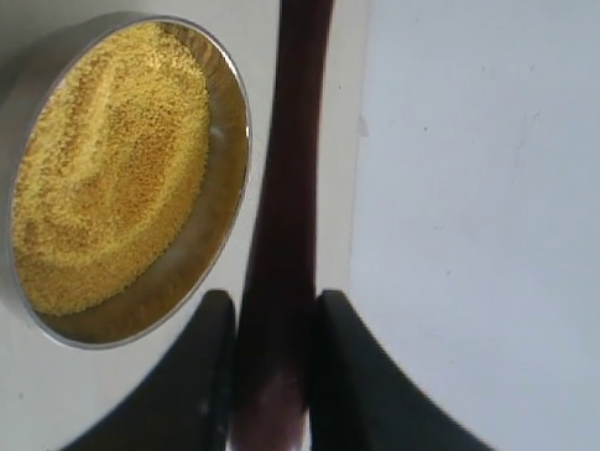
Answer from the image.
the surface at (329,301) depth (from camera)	11.1 centimetres
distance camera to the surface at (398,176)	58.5 centimetres
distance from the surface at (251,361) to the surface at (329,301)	1.7 centimetres
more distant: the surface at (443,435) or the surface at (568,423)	the surface at (568,423)
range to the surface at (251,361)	10.8 centimetres
